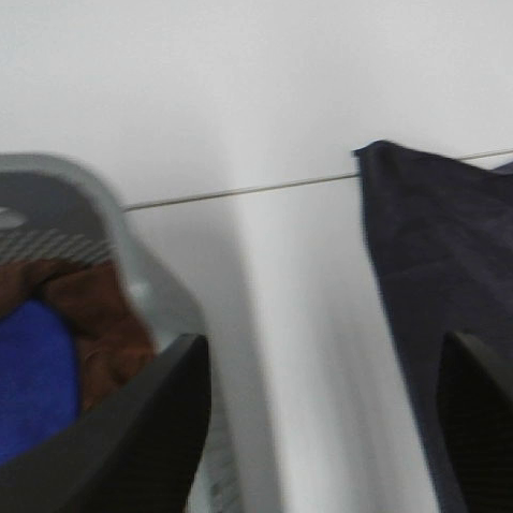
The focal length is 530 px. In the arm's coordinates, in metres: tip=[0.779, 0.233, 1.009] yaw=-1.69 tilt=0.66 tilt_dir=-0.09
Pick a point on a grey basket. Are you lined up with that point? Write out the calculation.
Grey basket: pixel (112, 222)
Where the gripper would land if lowered straight down: (320, 386)
Error right in the image ≈ -0.084 m
Error up in the image ≈ 0.059 m
Image right, in the arm's axes = (cos(yaw), sin(yaw)) = (cos(-1.69), sin(-1.69)) = (-0.119, -0.993)
Image up, in the arm's axes = (-sin(yaw), cos(yaw)) = (0.993, -0.119)
Move = error right * image right + error up * image up = -0.084 * (-0.119, -0.993) + 0.059 * (0.993, -0.119) = (0.069, 0.076) m
Goal = tip + move = (0.779, 0.233) + (0.069, 0.076) = (0.848, 0.309) m
Length of the move = sqrt(0.069^2 + 0.076^2) = 0.103 m
Lined up (within 0.02 m)? 0.103 >= 0.02, so no
